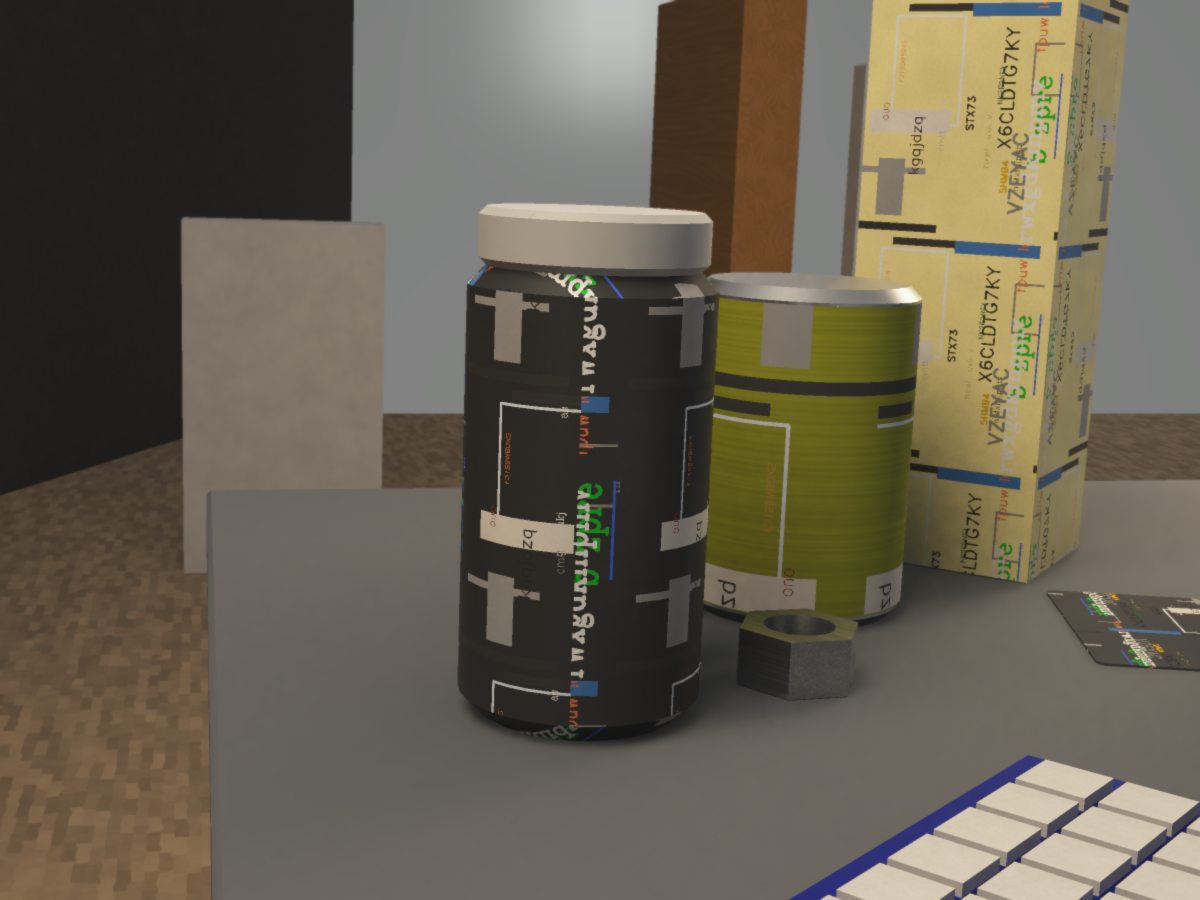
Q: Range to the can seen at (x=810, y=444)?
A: It's about 20.2 in away.
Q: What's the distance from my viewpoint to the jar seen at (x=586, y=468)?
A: Maybe 15.8 in.
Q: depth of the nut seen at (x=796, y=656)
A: It's 18.0 in away.
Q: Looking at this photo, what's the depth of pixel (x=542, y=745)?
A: About 16.4 in.
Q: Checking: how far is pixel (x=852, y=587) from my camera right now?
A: Roughly 20.6 in.
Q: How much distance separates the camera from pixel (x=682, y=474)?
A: Maybe 16.3 in.
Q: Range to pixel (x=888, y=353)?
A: 20.3 in or so.
